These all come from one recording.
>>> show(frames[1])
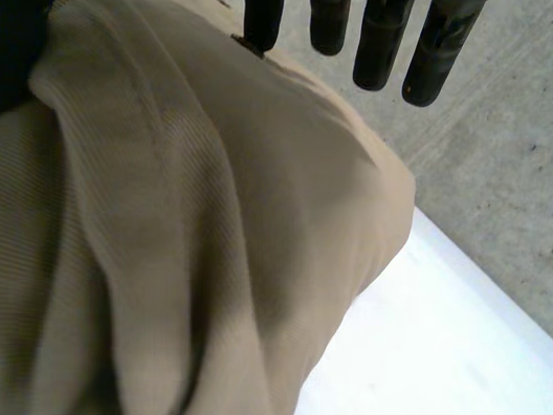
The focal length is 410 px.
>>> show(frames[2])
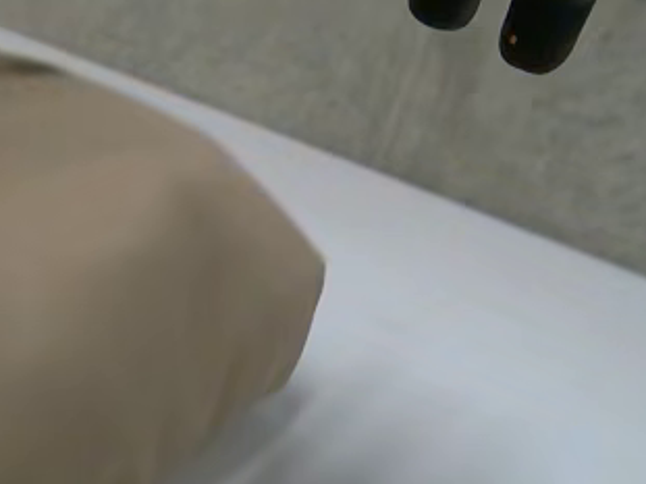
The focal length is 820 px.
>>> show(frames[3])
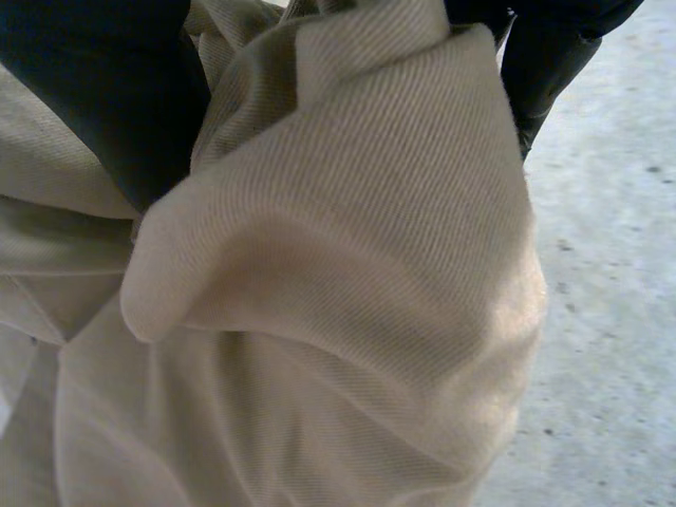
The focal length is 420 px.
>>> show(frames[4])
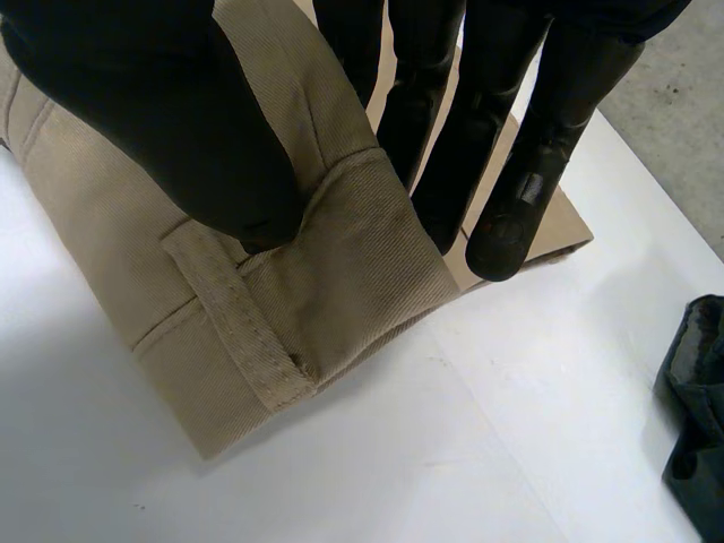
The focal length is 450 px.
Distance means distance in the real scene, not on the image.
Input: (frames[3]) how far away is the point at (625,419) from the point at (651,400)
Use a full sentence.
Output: The direct distance between the point at (651,400) and the point at (625,419) works out to 3.7 centimetres.
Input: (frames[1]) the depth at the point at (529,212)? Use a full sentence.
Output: The estimated depth of the point at (529,212) from the camera is 53.2 centimetres.
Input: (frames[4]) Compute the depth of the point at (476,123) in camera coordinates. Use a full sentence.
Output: The range from the camera to the point at (476,123) is 12.4 centimetres.
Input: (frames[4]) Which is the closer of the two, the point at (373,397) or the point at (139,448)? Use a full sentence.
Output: Checking the point at (373,397) against the point at (139,448), the one with less depth is the point at (139,448).
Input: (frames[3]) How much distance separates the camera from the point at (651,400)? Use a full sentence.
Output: Measured from the camera, the point at (651,400) is 43.1 centimetres away.
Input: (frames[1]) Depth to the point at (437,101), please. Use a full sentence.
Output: Relative to the camera, the point at (437,101) sits at a depth of 58.4 centimetres.
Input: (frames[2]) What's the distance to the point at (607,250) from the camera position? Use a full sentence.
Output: The camera is separated from the point at (607,250) by 58.7 centimetres.
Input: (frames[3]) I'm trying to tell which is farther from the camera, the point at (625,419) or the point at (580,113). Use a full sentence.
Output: Looking at the point at (625,419) and the point at (580,113), the one further back is the point at (580,113).
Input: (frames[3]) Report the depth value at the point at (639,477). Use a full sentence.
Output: The distance between the lens and the point at (639,477) is 40.1 centimetres.
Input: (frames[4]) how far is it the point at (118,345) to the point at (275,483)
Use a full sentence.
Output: The distance from the point at (118,345) to the point at (275,483) is 6.8 centimetres.
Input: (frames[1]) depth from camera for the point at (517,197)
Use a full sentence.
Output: The z-distance from the camera to the point at (517,197) is 53.8 centimetres.
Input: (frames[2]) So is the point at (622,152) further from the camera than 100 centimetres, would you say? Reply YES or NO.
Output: NO
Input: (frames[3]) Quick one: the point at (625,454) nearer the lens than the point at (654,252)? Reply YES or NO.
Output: YES
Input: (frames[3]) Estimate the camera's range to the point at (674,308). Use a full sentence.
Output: The distance from the camera to the point at (674,308) comes out to 47.2 centimetres.
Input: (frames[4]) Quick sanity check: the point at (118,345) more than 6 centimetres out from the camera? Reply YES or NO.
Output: YES
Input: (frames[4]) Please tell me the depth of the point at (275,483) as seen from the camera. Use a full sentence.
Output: The point at (275,483) appears at a camera distance of 14.6 centimetres.
